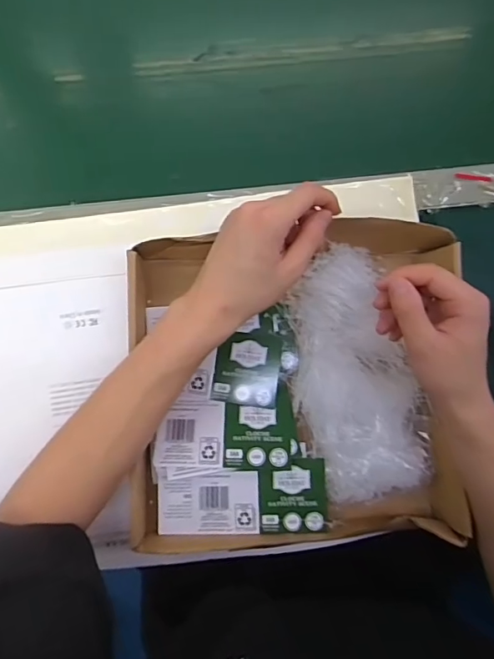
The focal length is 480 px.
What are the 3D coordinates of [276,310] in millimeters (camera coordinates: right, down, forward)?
(29, -19, 477)

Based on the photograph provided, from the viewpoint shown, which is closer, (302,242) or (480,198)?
(302,242)

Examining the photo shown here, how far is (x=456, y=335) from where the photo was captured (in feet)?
1.220

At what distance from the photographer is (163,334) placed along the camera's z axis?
0.393 m

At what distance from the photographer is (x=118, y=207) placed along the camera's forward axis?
50.1 cm

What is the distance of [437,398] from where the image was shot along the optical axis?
38.5 centimetres

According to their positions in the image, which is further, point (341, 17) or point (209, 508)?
point (341, 17)

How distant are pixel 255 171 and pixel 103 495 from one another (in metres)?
0.602

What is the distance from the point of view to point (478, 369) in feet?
1.243

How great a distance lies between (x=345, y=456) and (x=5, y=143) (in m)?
0.795

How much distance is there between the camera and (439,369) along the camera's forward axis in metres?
0.373

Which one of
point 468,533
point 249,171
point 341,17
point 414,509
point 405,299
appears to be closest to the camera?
point 405,299

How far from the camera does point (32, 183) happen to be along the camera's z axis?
90.5 cm

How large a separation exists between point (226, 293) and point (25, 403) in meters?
0.250

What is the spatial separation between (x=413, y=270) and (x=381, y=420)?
0.148m

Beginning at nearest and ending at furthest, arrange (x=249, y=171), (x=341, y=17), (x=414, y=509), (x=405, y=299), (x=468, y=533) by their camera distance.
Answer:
(x=405, y=299) < (x=468, y=533) < (x=414, y=509) < (x=341, y=17) < (x=249, y=171)

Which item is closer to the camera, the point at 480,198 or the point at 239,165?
the point at 480,198

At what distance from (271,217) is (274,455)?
0.220 m

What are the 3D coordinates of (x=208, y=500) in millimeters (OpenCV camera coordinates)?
(-37, 161, 453)

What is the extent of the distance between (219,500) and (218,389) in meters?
0.104

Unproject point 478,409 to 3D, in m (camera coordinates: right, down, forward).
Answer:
(0.183, 0.063, 0.380)

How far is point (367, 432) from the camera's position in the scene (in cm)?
44.7

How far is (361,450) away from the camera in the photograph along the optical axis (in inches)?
17.53
